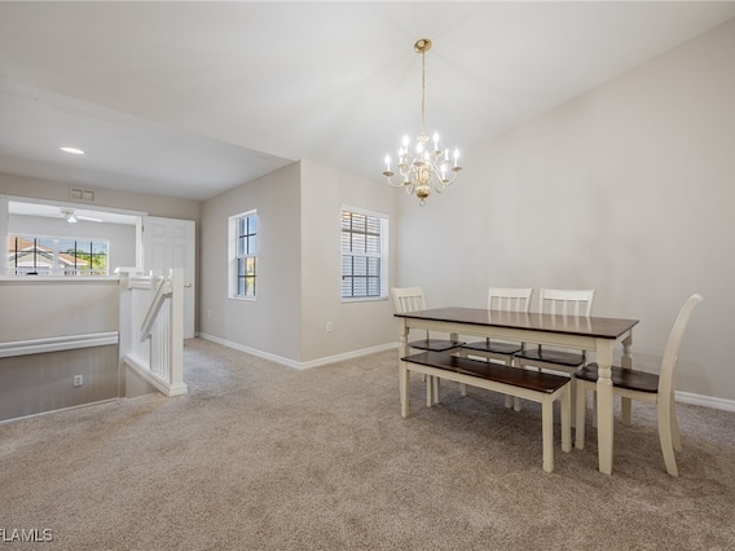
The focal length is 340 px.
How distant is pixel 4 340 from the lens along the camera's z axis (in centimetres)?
359

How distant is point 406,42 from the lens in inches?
103

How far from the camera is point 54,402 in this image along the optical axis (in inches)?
159

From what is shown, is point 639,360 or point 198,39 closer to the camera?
point 198,39

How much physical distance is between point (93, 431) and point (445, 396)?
104 inches

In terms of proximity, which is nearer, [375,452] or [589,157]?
[375,452]

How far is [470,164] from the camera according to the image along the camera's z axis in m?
4.25

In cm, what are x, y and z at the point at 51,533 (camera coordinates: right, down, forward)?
(-130, 106, 143)

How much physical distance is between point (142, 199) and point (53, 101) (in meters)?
2.98

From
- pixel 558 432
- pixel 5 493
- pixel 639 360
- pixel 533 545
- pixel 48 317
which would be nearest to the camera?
pixel 533 545

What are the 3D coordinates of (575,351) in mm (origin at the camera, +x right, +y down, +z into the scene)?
(2211, 804, 3488)

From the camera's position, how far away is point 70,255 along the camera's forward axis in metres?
8.35

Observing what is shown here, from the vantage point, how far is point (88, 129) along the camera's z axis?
10.7 ft

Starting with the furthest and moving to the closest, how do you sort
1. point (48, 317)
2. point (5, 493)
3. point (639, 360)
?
point (48, 317)
point (639, 360)
point (5, 493)

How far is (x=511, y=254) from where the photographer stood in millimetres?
3863

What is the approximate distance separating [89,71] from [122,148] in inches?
53.2

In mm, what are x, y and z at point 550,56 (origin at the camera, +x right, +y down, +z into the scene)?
(1591, -1896, 2853)

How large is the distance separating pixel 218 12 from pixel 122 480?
277cm

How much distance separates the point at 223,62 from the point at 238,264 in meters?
3.25

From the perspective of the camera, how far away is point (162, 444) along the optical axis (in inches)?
85.3

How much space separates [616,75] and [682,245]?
5.64 ft

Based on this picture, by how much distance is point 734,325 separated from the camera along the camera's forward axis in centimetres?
258

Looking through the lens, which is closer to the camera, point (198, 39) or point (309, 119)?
point (198, 39)
